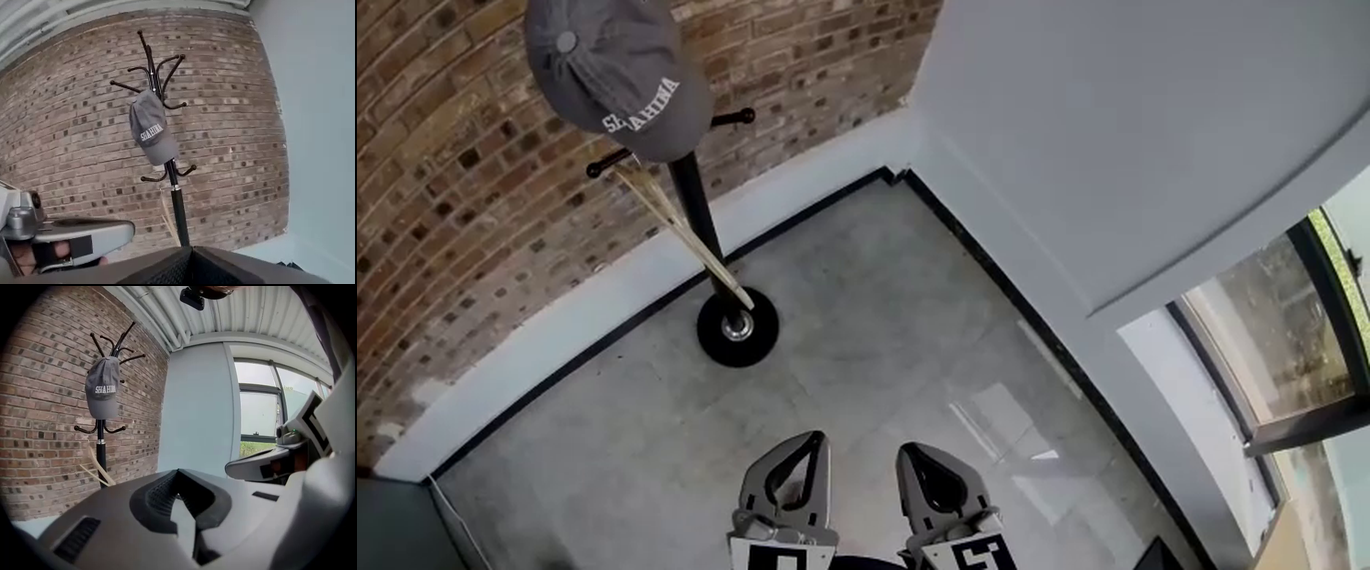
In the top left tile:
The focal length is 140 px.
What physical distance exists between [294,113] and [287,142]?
9.96 inches

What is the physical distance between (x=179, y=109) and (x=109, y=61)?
679mm

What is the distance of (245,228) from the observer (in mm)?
860

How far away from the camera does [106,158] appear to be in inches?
35.39

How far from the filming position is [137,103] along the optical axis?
1.597 ft

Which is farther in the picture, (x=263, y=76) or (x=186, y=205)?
(x=263, y=76)

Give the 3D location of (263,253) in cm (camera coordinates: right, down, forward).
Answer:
(73.2, 92.1, 80.1)

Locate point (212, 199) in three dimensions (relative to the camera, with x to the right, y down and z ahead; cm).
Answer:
(23.7, 39.7, 88.6)

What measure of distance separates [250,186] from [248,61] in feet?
3.484

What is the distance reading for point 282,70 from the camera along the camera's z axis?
96.5 centimetres

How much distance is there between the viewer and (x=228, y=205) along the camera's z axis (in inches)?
34.81

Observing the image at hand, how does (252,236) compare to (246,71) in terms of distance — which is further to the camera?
(246,71)

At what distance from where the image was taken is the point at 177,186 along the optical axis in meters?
0.611

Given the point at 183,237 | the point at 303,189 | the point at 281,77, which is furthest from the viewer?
the point at 281,77

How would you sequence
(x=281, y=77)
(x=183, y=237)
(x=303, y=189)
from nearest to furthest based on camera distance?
(x=183, y=237) → (x=303, y=189) → (x=281, y=77)

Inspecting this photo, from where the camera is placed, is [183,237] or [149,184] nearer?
[183,237]

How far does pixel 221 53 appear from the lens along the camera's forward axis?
1.074 meters

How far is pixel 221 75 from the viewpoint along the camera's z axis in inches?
40.89

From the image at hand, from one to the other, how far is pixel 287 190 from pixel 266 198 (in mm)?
243

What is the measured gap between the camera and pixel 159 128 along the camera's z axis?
19.53 inches

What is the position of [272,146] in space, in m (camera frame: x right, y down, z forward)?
(0.755, 0.005, 0.976)

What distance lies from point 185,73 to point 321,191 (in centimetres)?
128.5

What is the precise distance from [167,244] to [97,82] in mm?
1277
